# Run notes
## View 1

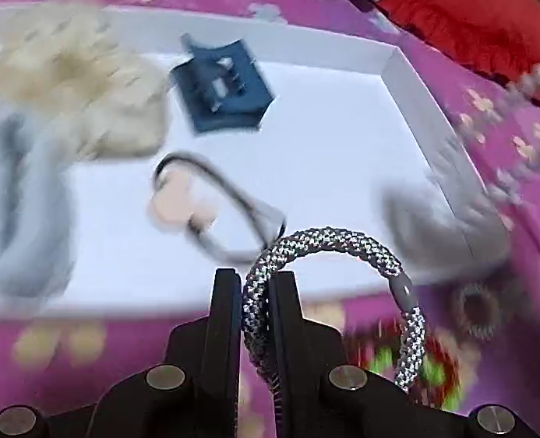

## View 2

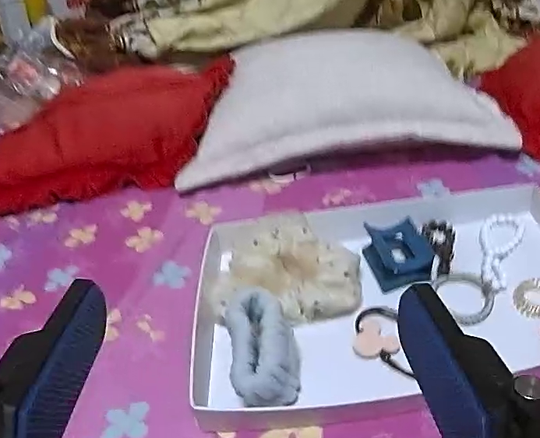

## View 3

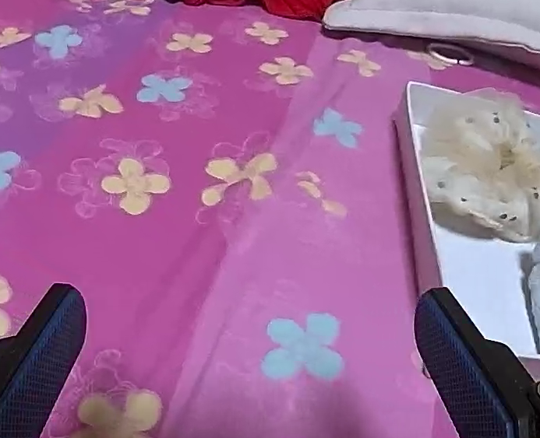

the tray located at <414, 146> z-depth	27 cm
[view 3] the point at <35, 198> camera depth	23 cm
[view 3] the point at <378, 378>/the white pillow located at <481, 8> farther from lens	the white pillow located at <481, 8>
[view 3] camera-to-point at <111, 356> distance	19 cm
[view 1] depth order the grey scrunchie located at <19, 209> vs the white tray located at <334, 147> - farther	the white tray
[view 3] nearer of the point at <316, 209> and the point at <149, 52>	the point at <316, 209>
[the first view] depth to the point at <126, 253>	23 cm
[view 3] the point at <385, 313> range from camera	23 cm
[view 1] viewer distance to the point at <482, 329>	29 cm
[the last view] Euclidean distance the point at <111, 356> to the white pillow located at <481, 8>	43 cm
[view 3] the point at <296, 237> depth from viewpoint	25 cm
